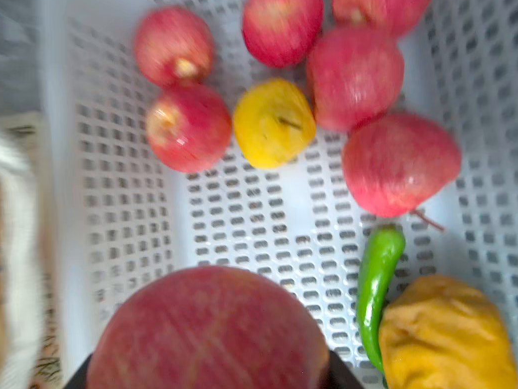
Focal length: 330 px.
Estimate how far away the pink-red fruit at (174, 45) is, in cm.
23.5
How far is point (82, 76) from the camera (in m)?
0.208
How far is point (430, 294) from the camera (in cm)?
18.9
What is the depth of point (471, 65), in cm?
19.2
